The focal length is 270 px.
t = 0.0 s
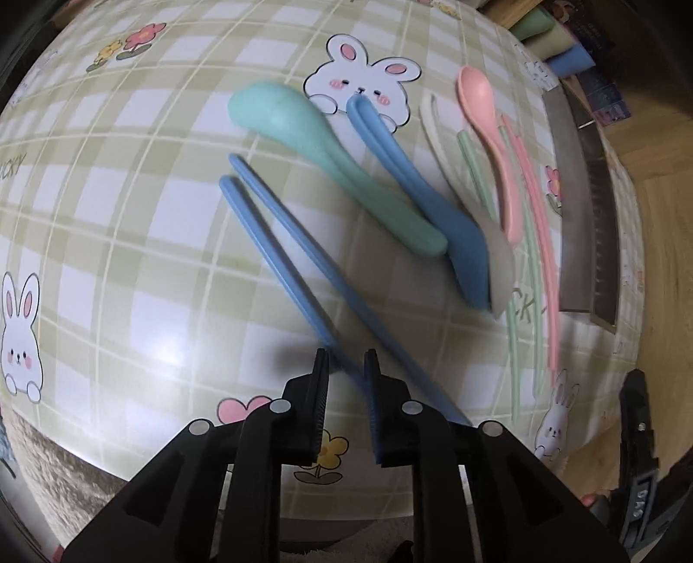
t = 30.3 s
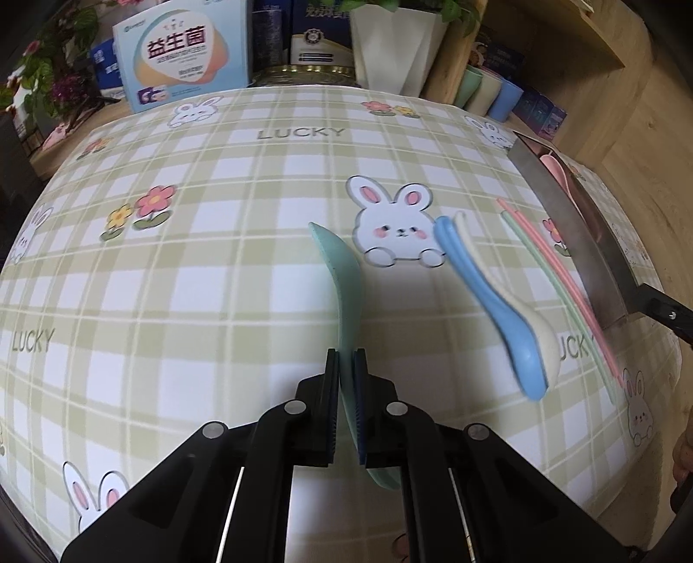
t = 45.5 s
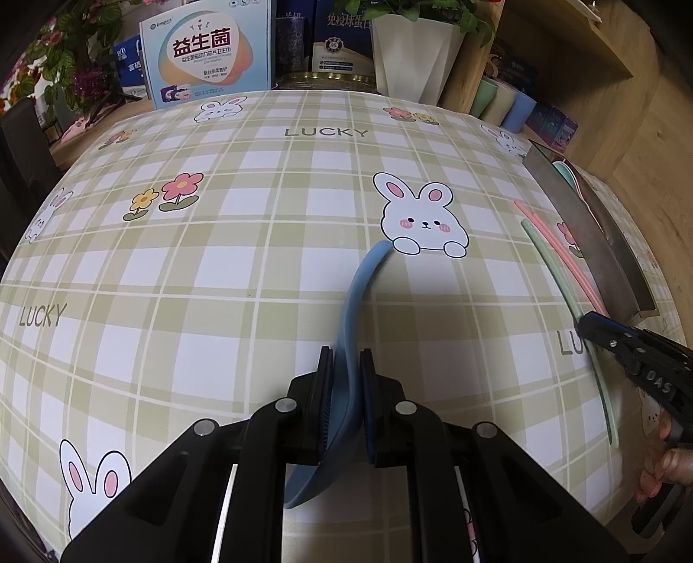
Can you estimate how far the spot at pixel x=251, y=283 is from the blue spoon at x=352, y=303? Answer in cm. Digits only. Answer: 6.0
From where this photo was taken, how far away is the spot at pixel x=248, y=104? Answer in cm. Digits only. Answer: 30.1
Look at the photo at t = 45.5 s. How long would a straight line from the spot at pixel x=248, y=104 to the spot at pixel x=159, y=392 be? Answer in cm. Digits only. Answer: 37.8
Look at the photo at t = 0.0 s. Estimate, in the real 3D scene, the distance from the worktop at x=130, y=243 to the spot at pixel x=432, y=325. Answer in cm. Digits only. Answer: 17.3
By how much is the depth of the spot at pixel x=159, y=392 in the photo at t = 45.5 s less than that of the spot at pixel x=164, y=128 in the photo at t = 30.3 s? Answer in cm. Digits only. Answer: 13.8
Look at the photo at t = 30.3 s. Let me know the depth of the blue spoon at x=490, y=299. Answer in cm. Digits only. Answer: 16.1
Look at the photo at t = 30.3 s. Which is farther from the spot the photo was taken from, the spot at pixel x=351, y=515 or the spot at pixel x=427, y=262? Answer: spot at pixel x=427, y=262
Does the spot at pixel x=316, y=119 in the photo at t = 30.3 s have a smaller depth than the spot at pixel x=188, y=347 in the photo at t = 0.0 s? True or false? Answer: False
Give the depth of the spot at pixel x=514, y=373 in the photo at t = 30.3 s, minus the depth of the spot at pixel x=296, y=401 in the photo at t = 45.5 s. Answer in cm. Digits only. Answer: 6.2
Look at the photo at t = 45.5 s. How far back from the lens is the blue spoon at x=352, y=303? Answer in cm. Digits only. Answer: 14.3
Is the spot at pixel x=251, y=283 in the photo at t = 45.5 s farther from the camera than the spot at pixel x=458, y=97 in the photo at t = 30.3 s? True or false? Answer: False
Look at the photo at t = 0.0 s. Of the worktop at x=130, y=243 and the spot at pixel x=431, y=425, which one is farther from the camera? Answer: worktop at x=130, y=243
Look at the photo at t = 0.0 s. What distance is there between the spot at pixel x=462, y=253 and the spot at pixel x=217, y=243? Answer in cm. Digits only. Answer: 12.5
